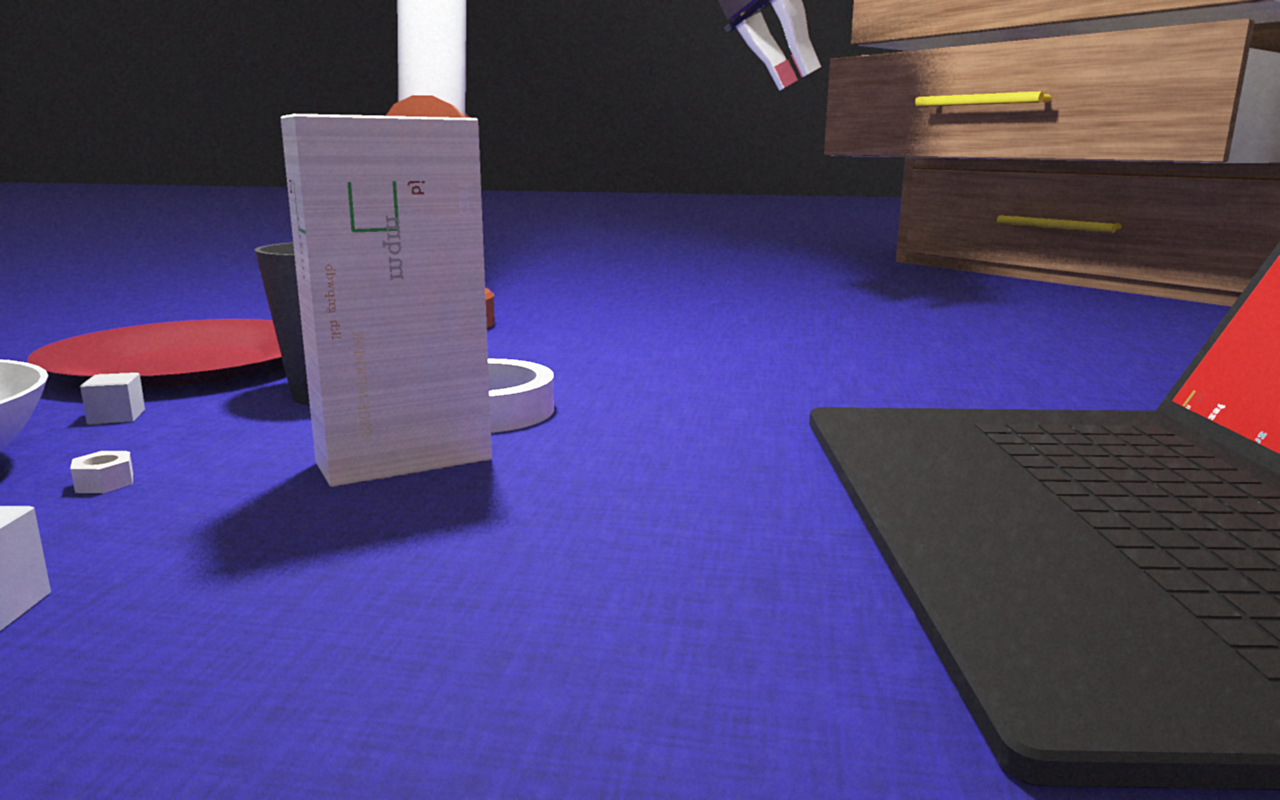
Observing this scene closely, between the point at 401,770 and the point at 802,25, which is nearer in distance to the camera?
the point at 401,770

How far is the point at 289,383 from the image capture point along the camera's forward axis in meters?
0.60

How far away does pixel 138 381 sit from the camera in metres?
0.57

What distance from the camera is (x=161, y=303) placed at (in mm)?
973

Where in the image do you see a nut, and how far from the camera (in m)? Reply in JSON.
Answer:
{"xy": [102, 472], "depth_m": 0.444}

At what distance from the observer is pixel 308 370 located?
470 mm

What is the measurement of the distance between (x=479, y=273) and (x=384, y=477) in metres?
0.12

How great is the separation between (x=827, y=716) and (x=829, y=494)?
7.41 inches

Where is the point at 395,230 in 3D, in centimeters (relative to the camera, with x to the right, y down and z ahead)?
(-12.3, -8.5, 44.0)

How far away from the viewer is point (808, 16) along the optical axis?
3056 mm

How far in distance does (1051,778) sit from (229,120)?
153.21 inches

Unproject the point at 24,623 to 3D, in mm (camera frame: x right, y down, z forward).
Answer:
(-229, 83, 326)

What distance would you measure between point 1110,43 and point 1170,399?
49.9 cm

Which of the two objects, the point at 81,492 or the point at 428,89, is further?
the point at 428,89

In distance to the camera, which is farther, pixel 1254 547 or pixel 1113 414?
pixel 1113 414

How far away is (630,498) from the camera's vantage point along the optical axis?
0.45 meters

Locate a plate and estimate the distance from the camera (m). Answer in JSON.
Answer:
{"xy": [166, 351], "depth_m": 0.733}

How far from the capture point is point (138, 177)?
142.77 inches

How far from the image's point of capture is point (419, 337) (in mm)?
460
